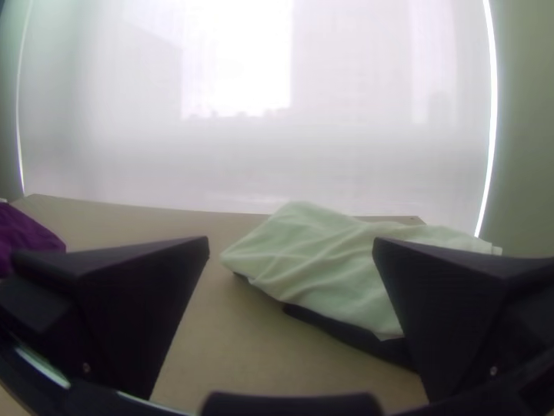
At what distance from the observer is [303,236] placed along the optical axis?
0.329 metres

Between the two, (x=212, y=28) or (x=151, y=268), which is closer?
(x=151, y=268)

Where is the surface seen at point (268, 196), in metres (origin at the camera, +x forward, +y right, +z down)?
(0.682, -0.021, -0.031)

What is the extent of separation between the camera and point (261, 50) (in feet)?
1.864

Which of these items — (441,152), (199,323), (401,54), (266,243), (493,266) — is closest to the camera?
(493,266)

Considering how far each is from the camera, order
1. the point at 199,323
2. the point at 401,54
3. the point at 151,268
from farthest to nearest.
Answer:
the point at 401,54 → the point at 199,323 → the point at 151,268

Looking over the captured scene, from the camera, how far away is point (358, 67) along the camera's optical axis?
21.99 inches

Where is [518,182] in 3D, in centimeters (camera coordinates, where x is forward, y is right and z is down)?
(50.2, 66.5, -4.6)

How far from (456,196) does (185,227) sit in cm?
71.1

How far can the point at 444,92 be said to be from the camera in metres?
0.548

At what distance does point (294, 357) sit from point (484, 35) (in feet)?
2.943

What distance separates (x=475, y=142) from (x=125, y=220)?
0.918 meters

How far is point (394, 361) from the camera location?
19.4 centimetres

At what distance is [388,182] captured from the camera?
0.642 metres

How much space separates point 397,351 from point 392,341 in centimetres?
1.1

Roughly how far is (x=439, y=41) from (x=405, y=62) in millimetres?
138

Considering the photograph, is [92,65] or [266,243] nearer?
[266,243]

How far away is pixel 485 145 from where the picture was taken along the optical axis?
578mm

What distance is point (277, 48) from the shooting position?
0.563m

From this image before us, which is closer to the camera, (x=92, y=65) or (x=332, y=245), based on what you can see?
(x=332, y=245)

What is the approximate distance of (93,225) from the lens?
18.70 inches

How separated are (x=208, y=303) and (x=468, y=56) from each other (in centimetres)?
83.4

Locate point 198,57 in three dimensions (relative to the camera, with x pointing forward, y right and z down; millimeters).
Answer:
(586, -210, -383)
